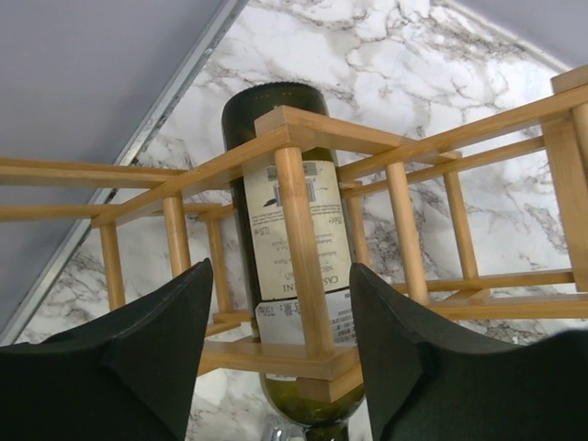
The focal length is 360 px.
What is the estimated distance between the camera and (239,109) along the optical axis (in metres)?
0.220

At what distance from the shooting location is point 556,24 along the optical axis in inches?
15.89

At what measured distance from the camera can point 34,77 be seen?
0.881 ft

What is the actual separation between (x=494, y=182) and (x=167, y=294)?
0.412 m

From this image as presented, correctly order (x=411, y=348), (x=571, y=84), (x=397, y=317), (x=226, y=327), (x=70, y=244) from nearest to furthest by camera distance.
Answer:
(x=411, y=348) → (x=397, y=317) → (x=571, y=84) → (x=226, y=327) → (x=70, y=244)

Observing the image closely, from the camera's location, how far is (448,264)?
402mm

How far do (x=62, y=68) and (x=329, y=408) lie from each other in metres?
0.324

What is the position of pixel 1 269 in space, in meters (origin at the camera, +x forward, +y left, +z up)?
(0.348, 0.289, -0.044)

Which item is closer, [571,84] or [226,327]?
[571,84]

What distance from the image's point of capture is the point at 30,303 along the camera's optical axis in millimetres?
383

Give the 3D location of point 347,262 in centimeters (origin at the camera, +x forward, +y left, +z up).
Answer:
(22.0, -3.1, -2.3)

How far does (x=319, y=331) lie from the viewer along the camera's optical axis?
0.159 meters

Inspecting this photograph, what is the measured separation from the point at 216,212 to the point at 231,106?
0.170 m

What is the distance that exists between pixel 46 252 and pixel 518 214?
530 mm

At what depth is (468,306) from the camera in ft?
0.697

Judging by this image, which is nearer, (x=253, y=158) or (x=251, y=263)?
(x=253, y=158)

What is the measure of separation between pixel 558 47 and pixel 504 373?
52.9 centimetres

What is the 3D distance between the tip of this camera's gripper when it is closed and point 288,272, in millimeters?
57

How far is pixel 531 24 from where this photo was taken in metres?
0.418

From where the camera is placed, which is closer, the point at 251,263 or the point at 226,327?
the point at 251,263

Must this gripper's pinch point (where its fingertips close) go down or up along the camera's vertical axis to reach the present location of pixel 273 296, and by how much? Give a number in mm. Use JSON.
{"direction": "down", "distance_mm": 22}

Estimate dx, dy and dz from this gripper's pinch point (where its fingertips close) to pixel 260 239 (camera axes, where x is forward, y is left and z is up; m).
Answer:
(0.064, 0.015, 0.010)

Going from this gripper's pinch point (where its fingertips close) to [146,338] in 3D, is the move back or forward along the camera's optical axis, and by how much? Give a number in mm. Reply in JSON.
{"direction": "back", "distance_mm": 67}

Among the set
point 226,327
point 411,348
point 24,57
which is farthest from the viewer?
point 226,327

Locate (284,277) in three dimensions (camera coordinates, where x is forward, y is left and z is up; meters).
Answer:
(0.206, 0.007, -0.030)

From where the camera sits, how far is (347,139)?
7.86 inches

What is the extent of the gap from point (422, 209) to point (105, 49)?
0.354 m
